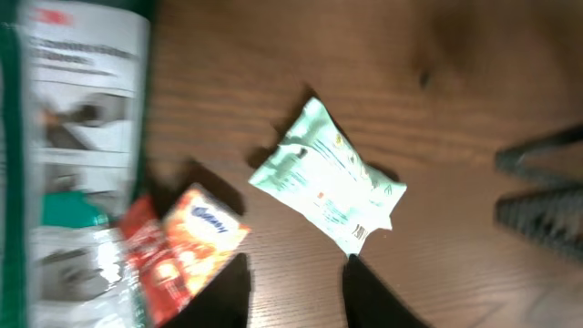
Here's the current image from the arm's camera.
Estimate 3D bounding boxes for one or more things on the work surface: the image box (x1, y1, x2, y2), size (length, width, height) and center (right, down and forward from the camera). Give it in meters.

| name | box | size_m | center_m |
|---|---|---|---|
| white plastic packet | [250, 98, 406, 254] | [0.126, 0.080, 0.034] | [0.038, 0.018, 0.250] |

